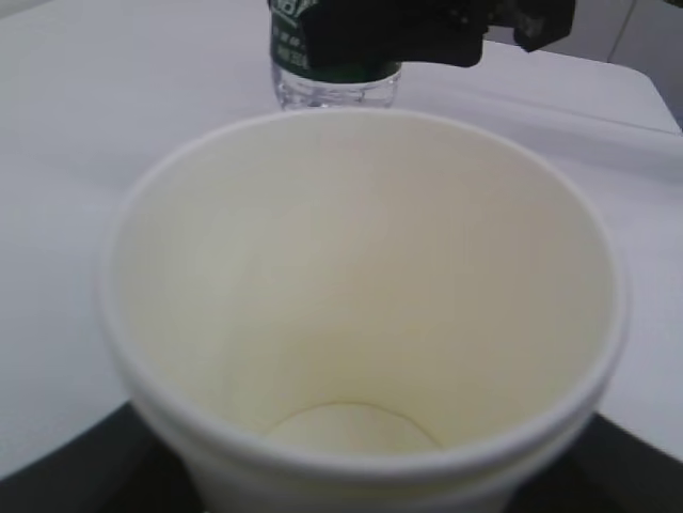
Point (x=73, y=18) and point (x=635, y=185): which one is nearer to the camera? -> In the depth comparison of point (x=73, y=18) and point (x=635, y=185), the closer one is point (x=635, y=185).
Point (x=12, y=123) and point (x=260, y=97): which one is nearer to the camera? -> In the depth comparison of point (x=12, y=123) and point (x=260, y=97), the closer one is point (x=12, y=123).
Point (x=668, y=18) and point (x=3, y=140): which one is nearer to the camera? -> In the depth comparison of point (x=668, y=18) and point (x=3, y=140), the closer one is point (x=3, y=140).
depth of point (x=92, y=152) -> The z-distance from the camera to point (x=92, y=152) is 310 millimetres.
